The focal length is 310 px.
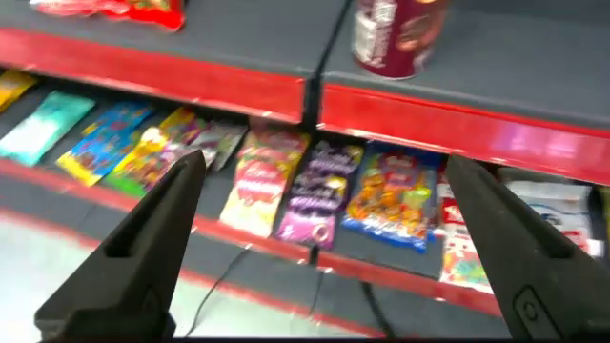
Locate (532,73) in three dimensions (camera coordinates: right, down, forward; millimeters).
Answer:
(193, -89, 260)

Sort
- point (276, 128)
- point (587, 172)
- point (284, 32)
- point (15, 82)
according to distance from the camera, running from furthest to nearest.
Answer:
point (15, 82)
point (276, 128)
point (284, 32)
point (587, 172)

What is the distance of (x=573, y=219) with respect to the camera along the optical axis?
0.57 m

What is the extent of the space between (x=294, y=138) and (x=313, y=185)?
0.13 m

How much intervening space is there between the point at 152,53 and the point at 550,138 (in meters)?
0.35

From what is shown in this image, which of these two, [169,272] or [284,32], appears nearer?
[169,272]

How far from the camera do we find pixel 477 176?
0.11 meters

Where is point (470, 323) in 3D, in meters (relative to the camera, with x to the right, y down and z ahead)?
(0.485, 0.422, 0.899)

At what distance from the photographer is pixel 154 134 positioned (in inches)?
30.05

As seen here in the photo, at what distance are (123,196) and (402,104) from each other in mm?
709

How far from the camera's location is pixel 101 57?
0.32 m

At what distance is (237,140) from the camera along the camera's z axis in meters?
0.76

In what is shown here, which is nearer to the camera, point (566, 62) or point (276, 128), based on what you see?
point (566, 62)

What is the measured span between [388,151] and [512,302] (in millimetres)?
620

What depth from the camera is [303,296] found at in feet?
3.15

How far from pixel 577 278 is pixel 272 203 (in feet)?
1.96

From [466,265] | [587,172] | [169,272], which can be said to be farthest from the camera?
[466,265]

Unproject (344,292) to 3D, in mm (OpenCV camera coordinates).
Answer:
(126, 350, 957)

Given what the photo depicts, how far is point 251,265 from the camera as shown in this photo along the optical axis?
100.9 cm

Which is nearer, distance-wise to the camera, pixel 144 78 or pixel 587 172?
pixel 587 172

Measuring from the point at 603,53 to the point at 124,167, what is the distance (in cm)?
85.1

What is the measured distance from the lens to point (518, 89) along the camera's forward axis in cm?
24.9

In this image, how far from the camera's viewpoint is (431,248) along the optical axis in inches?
23.38
